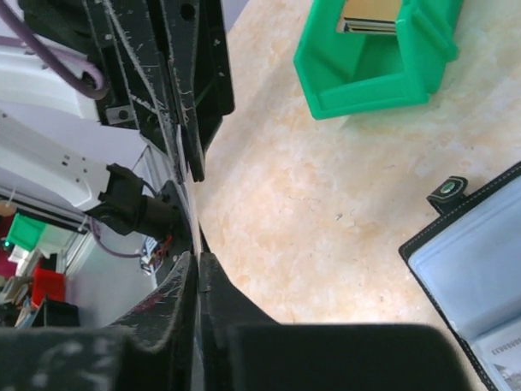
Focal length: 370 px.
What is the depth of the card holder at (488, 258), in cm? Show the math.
Physical span ~ 13.0 cm
Edges: (485, 185), (485, 384)
Span in pixels = 384 - 185 = 199 px
Distance from the camera = focal length * physical span / span in pixels = 370 * 13.0 / 199 = 24.2 cm
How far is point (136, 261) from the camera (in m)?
0.701
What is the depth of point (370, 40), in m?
0.398
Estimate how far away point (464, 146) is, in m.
0.283
